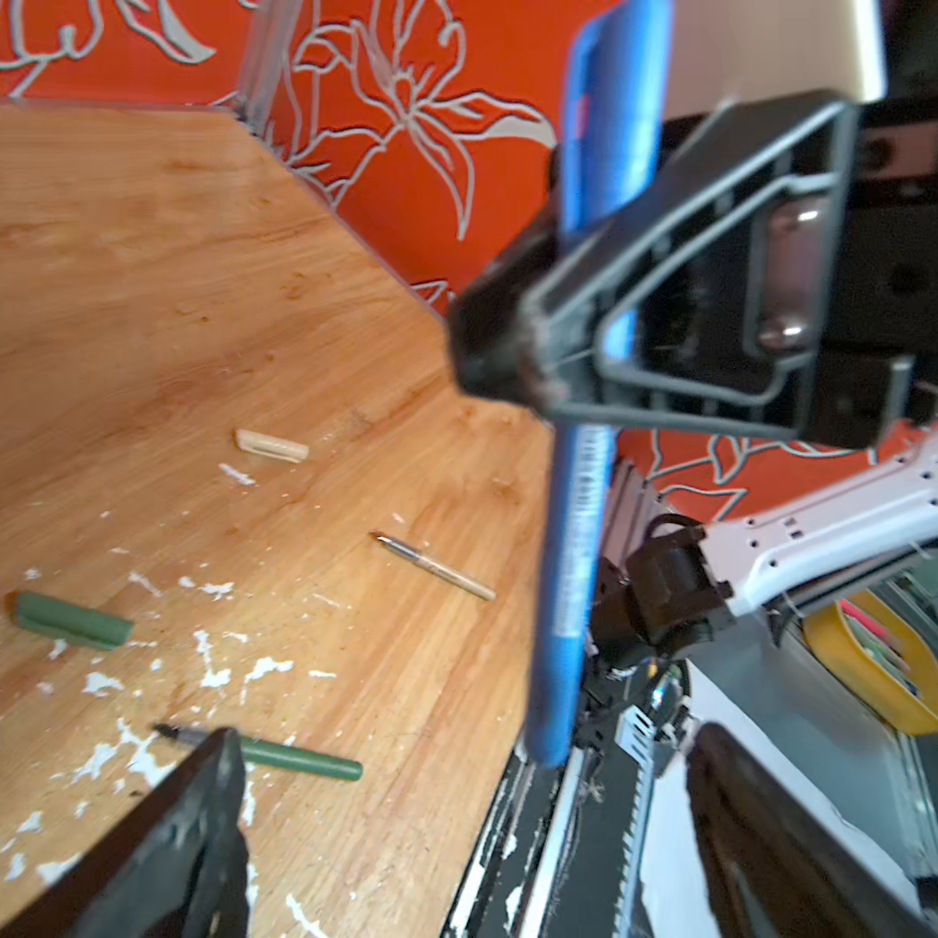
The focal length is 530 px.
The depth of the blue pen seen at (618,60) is 88 millimeters.
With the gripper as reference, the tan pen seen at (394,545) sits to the left.
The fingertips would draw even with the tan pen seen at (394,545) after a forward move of 310 millimeters.
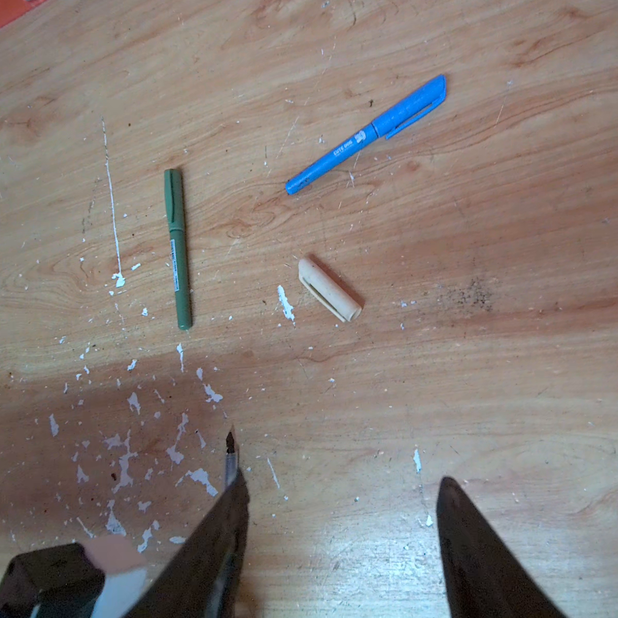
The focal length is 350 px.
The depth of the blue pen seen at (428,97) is 247 millimeters.
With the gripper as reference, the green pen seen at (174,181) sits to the left.
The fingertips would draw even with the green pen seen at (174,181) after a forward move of 260 millimeters.
